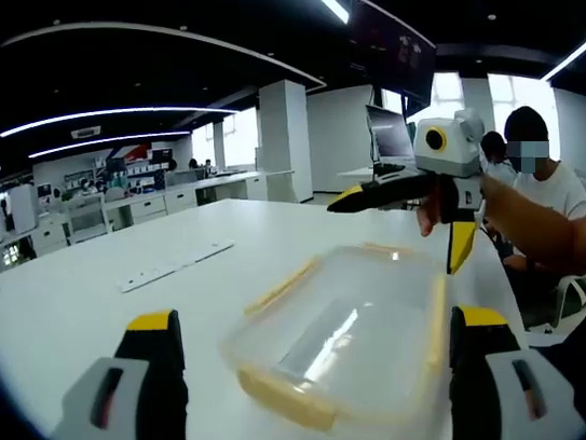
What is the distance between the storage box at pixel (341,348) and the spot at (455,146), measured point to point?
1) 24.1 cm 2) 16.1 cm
1) 24.1 cm
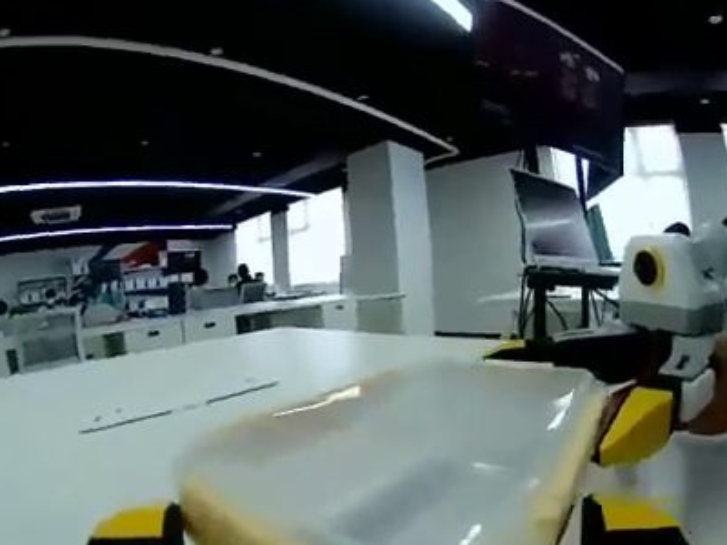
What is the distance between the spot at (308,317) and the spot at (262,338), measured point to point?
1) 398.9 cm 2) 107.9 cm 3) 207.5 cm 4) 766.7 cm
3) 207.5 cm
